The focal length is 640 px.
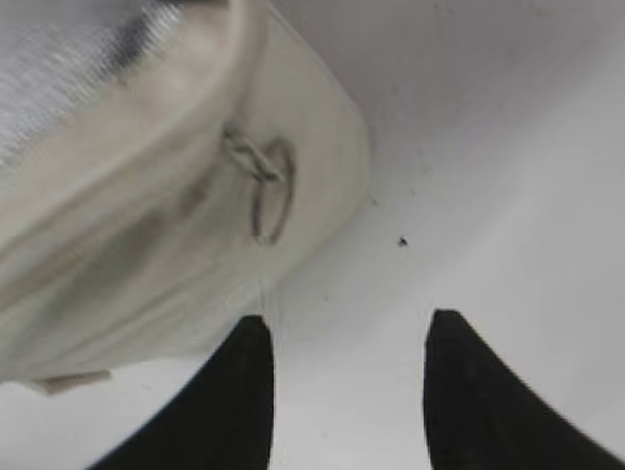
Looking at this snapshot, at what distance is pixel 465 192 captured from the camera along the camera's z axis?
244 mm

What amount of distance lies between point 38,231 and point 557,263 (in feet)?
0.572

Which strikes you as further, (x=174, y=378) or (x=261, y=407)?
(x=174, y=378)

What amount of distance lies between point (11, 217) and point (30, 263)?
10mm

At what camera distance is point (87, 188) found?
0.430 feet

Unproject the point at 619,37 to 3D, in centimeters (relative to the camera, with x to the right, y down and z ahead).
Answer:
(11.5, -7.4, 23.8)

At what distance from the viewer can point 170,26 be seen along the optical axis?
132mm

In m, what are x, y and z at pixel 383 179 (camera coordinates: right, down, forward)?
(0.028, -0.022, 0.253)

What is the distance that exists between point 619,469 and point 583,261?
17.2 centimetres

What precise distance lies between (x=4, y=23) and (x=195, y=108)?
2.00 inches

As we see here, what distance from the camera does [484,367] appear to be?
9.4 centimetres

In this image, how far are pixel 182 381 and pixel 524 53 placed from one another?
18.5 centimetres

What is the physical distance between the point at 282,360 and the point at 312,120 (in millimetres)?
105

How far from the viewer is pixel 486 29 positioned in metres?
0.251

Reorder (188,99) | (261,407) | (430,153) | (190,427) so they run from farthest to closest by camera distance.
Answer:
(430,153) → (188,99) → (261,407) → (190,427)

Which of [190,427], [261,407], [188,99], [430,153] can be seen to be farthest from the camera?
[430,153]

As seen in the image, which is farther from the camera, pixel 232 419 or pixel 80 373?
pixel 80 373

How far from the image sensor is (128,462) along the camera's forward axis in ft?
0.247

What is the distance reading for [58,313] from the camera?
0.153 meters

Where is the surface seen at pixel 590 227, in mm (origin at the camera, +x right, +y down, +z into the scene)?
(101, -3, 230)

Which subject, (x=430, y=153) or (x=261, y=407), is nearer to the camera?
(x=261, y=407)

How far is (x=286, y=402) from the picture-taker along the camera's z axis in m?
0.249

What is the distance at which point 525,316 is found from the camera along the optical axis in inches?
9.12
